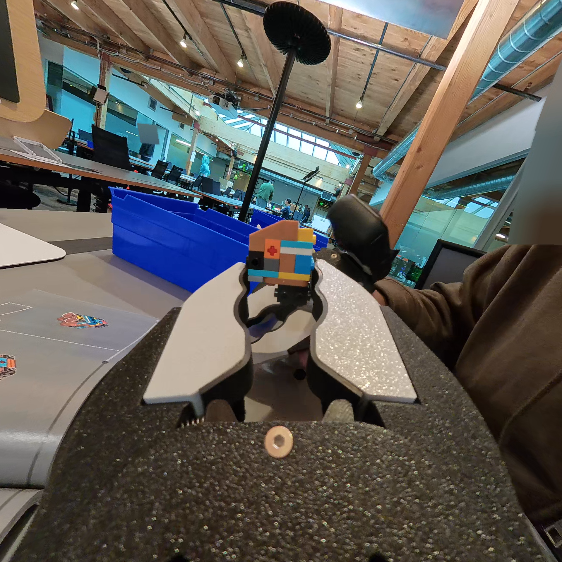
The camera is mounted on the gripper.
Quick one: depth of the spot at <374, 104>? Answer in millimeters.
Around 4492 millimeters.
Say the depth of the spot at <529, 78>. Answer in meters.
Looks like 2.661 meters.
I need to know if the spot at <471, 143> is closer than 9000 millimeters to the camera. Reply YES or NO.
YES.
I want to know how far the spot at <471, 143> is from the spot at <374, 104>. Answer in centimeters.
They're about 194.0 centimeters apart.
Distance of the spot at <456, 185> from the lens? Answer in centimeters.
Somewhere near 422.8 centimeters.
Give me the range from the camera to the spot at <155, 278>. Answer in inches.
Around 14.1 inches.
